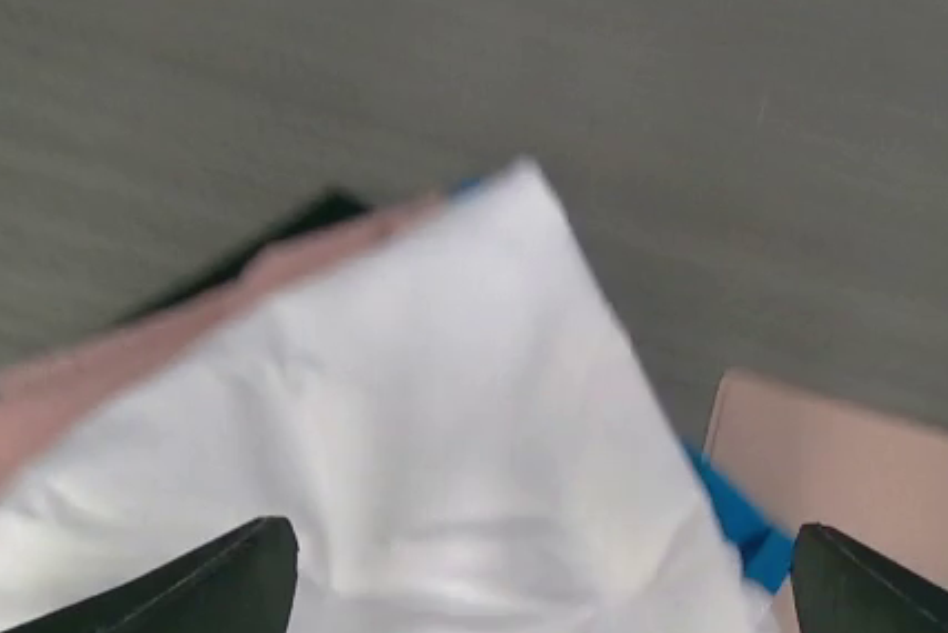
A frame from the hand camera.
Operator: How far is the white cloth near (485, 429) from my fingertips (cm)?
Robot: 11.5
